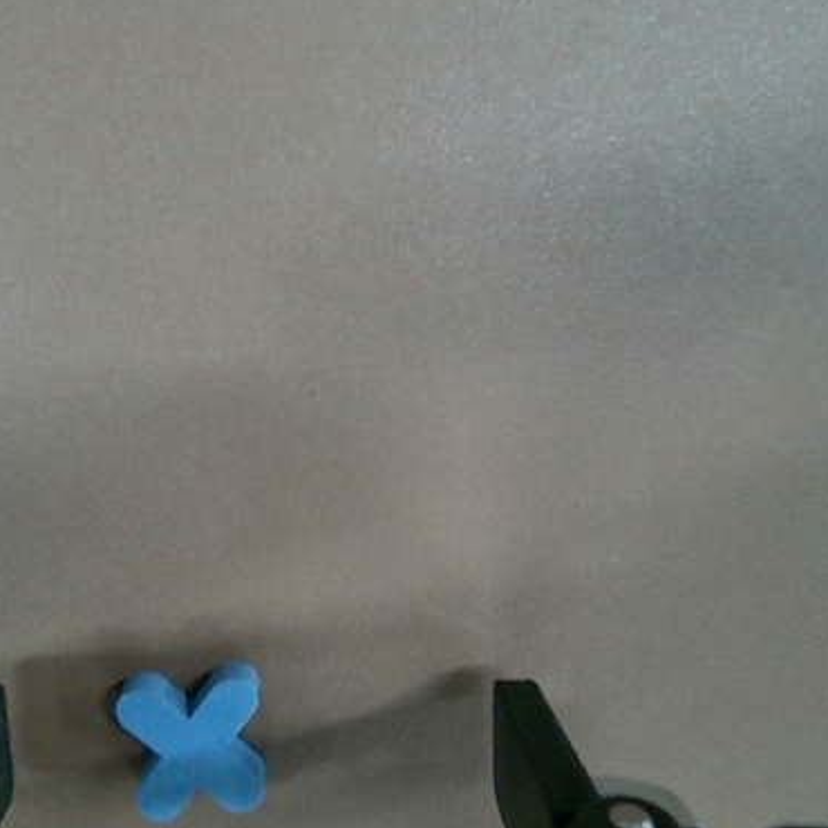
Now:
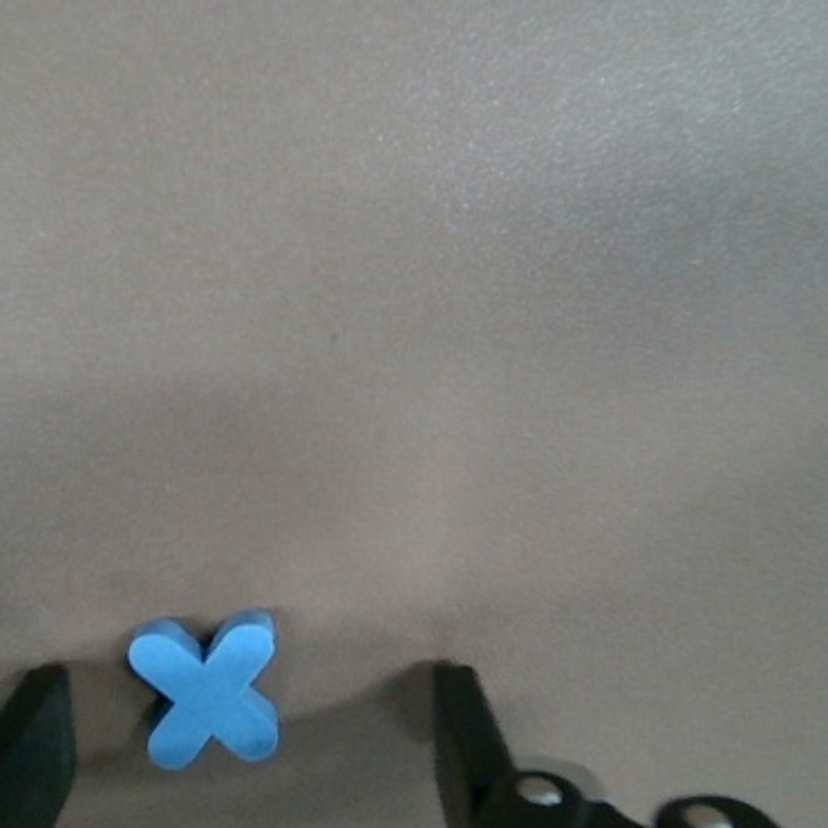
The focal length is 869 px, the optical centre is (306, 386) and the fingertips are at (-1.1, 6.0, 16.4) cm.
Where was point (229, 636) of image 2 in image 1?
[214, 691]
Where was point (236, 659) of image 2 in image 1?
[221, 713]
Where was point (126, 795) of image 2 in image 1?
out of view
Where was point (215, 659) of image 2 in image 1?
[200, 714]
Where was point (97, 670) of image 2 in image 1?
[85, 722]
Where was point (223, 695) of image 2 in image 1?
[208, 750]
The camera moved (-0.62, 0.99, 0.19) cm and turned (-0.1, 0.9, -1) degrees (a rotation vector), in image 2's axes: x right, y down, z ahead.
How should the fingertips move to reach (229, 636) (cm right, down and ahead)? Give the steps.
Same point in image 1: (214, 691)
Lens distortion: small
With the camera's turn undone = (214, 691) rotated by (0.1, -0.9, 1) degrees = (195, 688)
Shift in y = 688 - 636 = 52 px
Pixels from centre = 688 - 386 = 302 px
Depth = (focal length · move down - pixels from centre · move ahead) / shift = (869 · 0.99 - 302 · 0.19) / 52 = (860.31 - 57.38) / 52 = 802.93 / 52 = 15.4 cm
Right of the camera = (x - centre x) · depth / focal length = (229 - 306) · 15.4 / 869 = -1.4 cm
Down from the camera = (y - centre y) · depth / focal length = (636 - 386) · 15.4 / 869 = 4.4 cm
From the fingertips = (right, down, depth) - fingertips = (-1.4, 4.4, 15.4) - (-1.1, 6.0, 16.4) = (-0.3, -1.6, -1.0) cm
Between the fingers? maybe
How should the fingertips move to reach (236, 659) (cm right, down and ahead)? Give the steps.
Same point in image 1: (221, 713)
Lens distortion: small
With the camera's turn undone = (221, 713) rotated by (0.1, -0.9, 1) degrees = (202, 710)
Shift in y = 710 - 659 = 51 px
Pixels from centre = 710 - 386 = 324 px
Depth = (focal length · move down - pixels from centre · move ahead) / shift = (869 · 0.99 - 324 · 0.19) / 51 = (860.31 - 61.56) / 51 = 798.75 / 51 = 15.7 cm
Right of the camera = (x - centre x) · depth / focal length = (236 - 306) · 15.7 / 869 = -1.3 cm
Down from the camera = (y - centre y) · depth / focal length = (659 - 386) · 15.7 / 869 = 4.9 cm
From the fingertips = (right, down, depth) - fingertips = (-1.3, 4.9, 15.7) - (-1.1, 6.0, 16.4) = (-0.2, -1.1, -0.7) cm
Between the fingers? maybe
